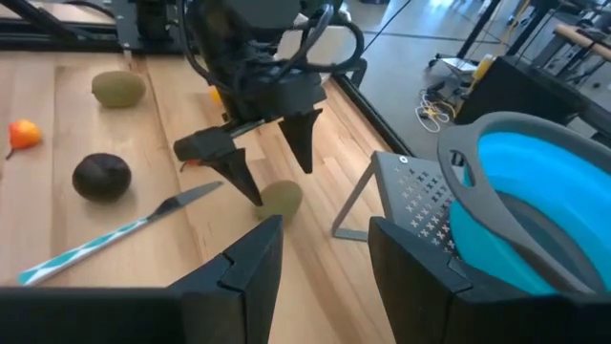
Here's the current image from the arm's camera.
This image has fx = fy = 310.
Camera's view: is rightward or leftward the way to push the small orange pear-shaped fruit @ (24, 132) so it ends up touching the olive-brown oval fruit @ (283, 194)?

Rightward.

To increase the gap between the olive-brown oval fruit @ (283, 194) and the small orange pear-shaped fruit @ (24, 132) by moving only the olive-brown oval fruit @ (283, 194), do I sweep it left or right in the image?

Right.

